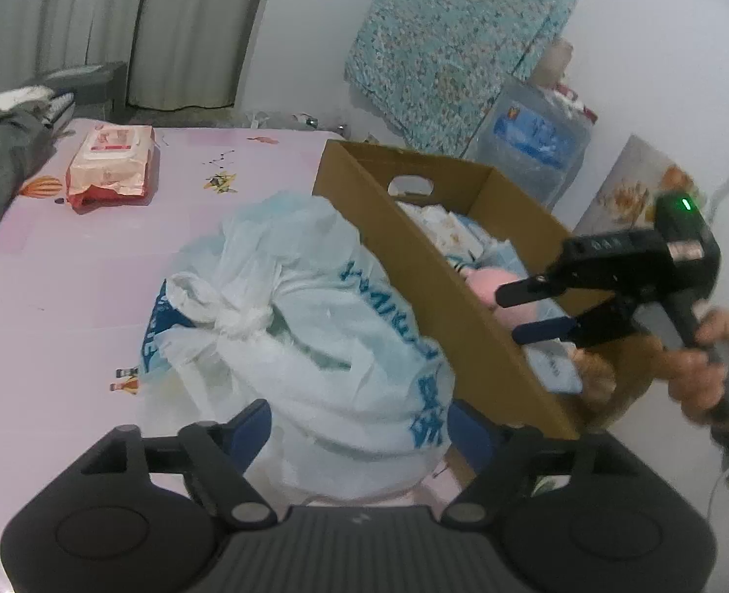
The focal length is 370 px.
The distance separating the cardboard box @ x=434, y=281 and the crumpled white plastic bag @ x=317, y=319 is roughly 3.8 inches.
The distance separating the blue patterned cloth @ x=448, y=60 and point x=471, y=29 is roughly 6.7 inches.
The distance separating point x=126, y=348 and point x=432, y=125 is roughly 54.9 inches.
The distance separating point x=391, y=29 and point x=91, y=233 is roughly 68.0 inches.
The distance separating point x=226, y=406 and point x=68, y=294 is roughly 8.6 inches.
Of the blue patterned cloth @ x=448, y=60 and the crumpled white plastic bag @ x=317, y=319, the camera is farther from the blue patterned cloth.
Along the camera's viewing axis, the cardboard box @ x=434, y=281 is 10.2 inches out.
